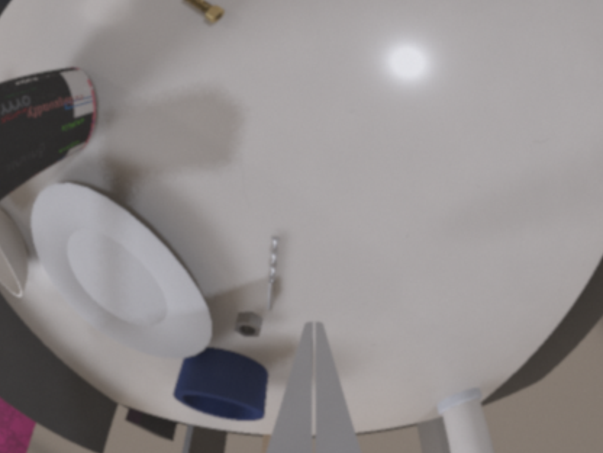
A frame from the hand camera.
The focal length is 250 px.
Operator: Between the bolt seen at (212,12) and the nut seen at (248,320), which is at greater depth?
Robot: The nut
Operator: Between the spot at pixel (409,192) and the plate seen at (118,273), which is at greater depth?
Robot: The plate seen at (118,273)
Operator: Between the spot at pixel (457,111) and the spot at pixel (186,174), which is at greater depth?
Robot: The spot at pixel (186,174)
Operator: Between the spot at pixel (342,262) and the spot at pixel (144,55), which is at greater depth?
Robot: The spot at pixel (342,262)
Operator: Between the spot at pixel (387,202) and the spot at pixel (403,48), which is at greater depth?
Robot: The spot at pixel (387,202)
Operator: Measure how far the plate seen at (118,273) and the spot at pixel (409,192) are from each other. No need to be exact. Write numbers in words.
Robot: Twenty-one centimetres
